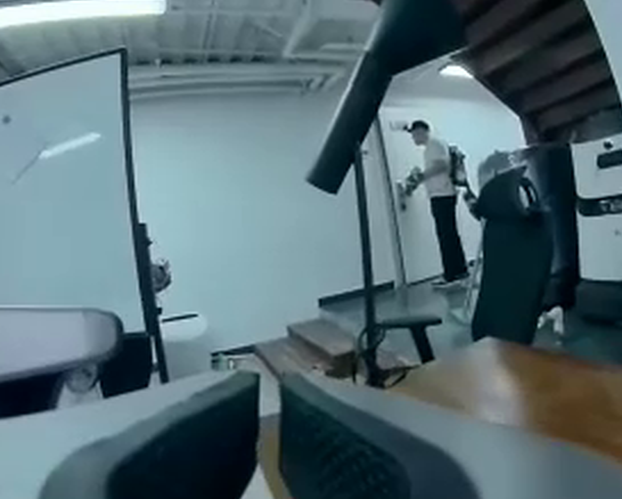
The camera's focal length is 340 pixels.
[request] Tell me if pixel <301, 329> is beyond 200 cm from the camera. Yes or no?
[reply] Yes
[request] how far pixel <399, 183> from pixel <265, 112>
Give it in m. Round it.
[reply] About 1.73 m apart.
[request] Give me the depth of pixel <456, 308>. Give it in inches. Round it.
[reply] Roughly 110 in from the viewpoint.
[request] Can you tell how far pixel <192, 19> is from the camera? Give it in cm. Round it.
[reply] It's about 238 cm away.
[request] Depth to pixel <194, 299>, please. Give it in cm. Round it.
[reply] 314 cm.
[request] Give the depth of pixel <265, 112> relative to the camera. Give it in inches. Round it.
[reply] About 131 in.
